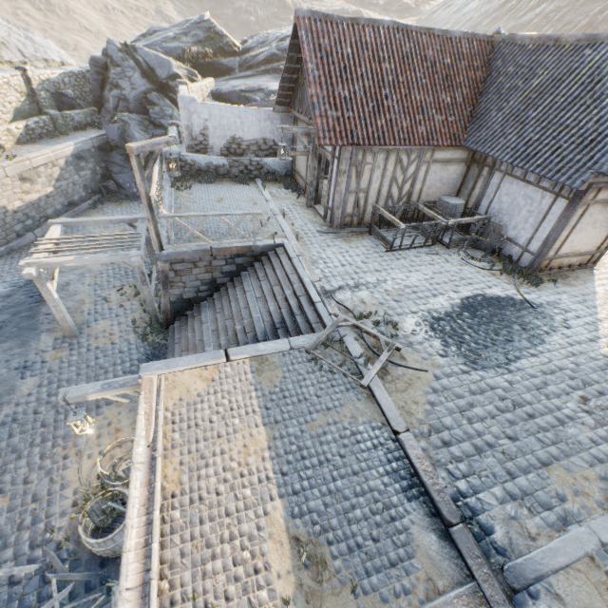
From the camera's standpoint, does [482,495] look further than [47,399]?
No

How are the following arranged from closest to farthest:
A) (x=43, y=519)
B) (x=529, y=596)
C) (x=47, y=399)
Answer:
(x=529, y=596) → (x=43, y=519) → (x=47, y=399)

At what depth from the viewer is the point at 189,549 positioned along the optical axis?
4.00 meters

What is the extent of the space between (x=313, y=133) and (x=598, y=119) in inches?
316

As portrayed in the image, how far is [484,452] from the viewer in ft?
17.3

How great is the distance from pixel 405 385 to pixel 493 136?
29.4ft

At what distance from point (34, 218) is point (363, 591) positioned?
20.2 meters

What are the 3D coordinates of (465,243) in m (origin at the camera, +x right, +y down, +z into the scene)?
(5.90, -2.21, 11.14)

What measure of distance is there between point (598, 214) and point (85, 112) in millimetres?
28103

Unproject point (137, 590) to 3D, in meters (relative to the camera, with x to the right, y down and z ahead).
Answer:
(-2.00, 3.43, 3.64)

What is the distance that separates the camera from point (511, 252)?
10430 mm

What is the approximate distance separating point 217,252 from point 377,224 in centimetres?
617

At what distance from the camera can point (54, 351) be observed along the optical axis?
10.3 meters

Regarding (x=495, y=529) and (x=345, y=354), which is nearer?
(x=495, y=529)

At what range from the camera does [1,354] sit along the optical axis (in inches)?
393

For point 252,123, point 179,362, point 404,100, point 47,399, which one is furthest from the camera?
point 252,123

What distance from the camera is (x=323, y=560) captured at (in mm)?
3811

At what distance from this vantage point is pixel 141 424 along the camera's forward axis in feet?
17.0

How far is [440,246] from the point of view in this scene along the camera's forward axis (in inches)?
436

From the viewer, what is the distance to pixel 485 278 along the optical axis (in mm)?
9617

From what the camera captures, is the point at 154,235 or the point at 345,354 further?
the point at 154,235

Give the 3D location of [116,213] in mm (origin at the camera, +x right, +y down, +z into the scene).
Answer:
(-11360, -5493, 18406)

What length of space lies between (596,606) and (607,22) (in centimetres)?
9642
